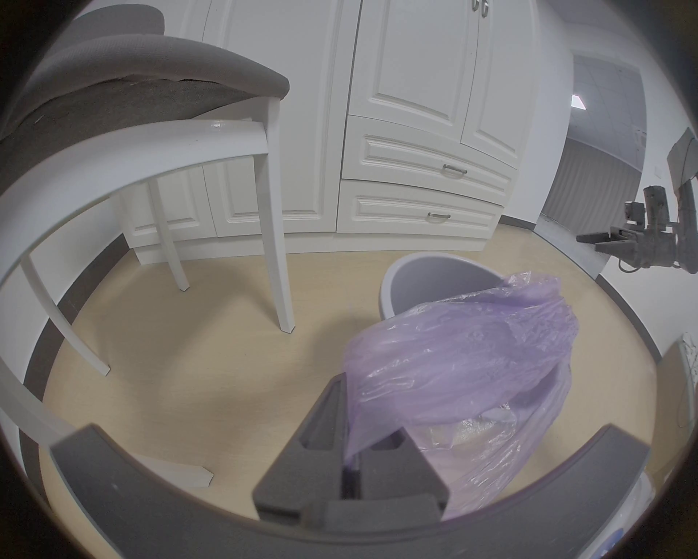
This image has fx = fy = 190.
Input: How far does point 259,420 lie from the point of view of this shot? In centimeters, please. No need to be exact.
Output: 25
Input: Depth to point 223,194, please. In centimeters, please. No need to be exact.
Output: 46
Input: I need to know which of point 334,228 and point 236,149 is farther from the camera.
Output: point 334,228
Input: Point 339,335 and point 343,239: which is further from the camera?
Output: point 343,239
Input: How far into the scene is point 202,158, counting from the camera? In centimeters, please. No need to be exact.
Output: 11
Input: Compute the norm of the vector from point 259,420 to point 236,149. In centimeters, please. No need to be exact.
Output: 38
